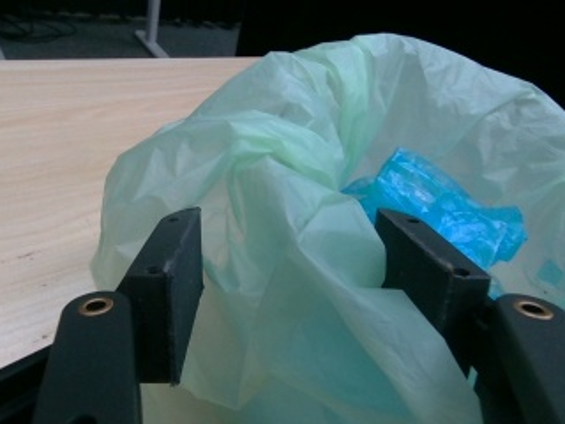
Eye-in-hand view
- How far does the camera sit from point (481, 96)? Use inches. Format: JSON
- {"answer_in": 7.3}
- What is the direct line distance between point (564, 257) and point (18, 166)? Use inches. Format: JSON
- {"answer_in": 13.6}
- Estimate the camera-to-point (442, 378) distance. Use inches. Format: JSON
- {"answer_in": 2.7}
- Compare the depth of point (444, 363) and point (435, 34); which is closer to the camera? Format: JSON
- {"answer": "point (444, 363)"}
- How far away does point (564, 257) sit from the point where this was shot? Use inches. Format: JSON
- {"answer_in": 6.9}
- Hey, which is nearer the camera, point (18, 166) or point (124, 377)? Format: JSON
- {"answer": "point (124, 377)"}
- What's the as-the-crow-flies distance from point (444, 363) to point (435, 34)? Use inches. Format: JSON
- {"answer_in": 47.4}
